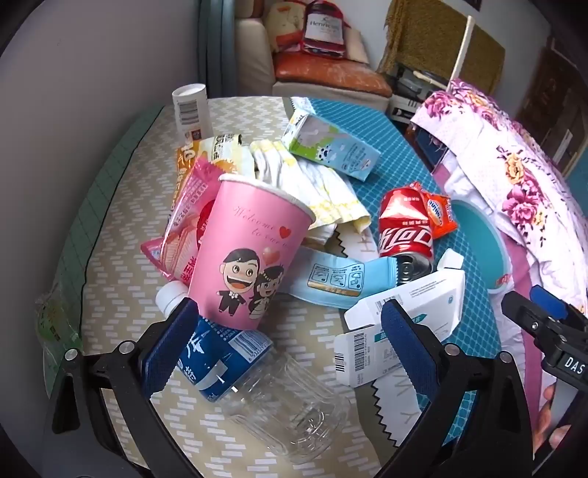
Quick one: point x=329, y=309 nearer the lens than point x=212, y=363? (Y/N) N
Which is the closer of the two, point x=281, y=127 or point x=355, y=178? Point x=355, y=178
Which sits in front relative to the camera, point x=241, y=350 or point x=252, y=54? Point x=241, y=350
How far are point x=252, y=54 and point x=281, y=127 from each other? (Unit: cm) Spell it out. Seventy-seven centimetres
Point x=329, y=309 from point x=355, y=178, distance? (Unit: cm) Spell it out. Seventeen centimetres
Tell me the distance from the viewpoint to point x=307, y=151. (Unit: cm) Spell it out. Twenty-four centimetres
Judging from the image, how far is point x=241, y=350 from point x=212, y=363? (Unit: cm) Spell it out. Two centimetres
